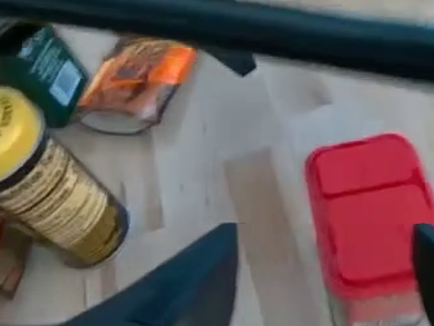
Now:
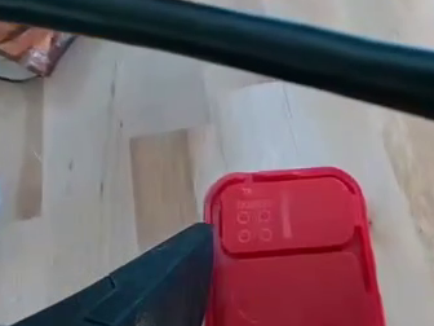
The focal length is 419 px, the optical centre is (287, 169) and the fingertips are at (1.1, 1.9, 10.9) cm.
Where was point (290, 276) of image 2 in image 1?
[370, 203]
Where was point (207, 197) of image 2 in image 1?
[303, 164]
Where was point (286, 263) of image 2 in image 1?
[366, 196]
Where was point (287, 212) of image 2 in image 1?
[362, 165]
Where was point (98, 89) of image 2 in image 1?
[193, 130]
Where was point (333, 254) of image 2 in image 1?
[400, 187]
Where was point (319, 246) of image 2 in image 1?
[388, 182]
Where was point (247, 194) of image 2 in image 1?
[333, 157]
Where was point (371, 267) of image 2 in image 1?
[430, 193]
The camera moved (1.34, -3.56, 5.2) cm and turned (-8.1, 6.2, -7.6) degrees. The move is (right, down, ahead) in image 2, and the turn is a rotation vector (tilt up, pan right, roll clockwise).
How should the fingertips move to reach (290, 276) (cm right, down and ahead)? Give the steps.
In image 1: (370, 203)
Lens distortion: small
With the camera's turn undone = (370, 203) rotated by (8.1, -6.2, 7.6) degrees = (322, 151)
Shift in y = 151 − 276 = -125 px
Pixels from centre = 151 − 169 = -18 px
Depth = (focal length × move down − pixels from centre × move ahead) ÷ shift = (419 × (-3.56) − (-18) × 5.2) ÷ (-125) = (-1491.64 − (-93.6)) ÷ (-125) = -1398.04 ÷ (-125) = 11.2 cm
Right of the camera = (x − centre x) × depth ÷ focal length = (290 − 287) × 11.2 ÷ 419 = 0.1 cm
Down from the camera = (y − centre y) × depth ÷ focal length = (276 − 169) × 11.2 ÷ 419 = 2.9 cm
Offset = (right, down, depth) − fingertips = (0.1, 2.9, 11.2) − (1.1, 1.9, 10.9) = (-1.0, 1.0, 0.3) cm
Between the fingers? maybe
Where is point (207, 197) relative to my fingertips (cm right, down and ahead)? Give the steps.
In image 1: (303, 164)
Lens distortion: small
With the camera's turn undone = (303, 164) rotated by (8.1, -6.2, 7.6) degrees = (262, 103)
Shift in y = 103 − 197 = -94 px
Pixels from centre = 103 − 169 = -66 px
Depth = (focal length × move down − pixels from centre × move ahead) ÷ shift = (419 × (-3.56) − (-66) × 5.2) ÷ (-94) = (-1491.64 − (-343.2)) ÷ (-94) = -1148.44 ÷ (-94) = 12.2 cm
Right of the camera = (x − centre x) × depth ÷ focal length = (207 − 287) × 12.2 ÷ 419 = -2.3 cm
Down from the camera = (y − centre y) × depth ÷ focal length = (197 − 169) × 12.2 ÷ 419 = 0.8 cm
Offset = (right, down, depth) − fingertips = (-2.3, 0.8, 12.2) − (1.1, 1.9, 10.9) = (-3.4, -1.1, 1.3) cm
Between the fingers? no
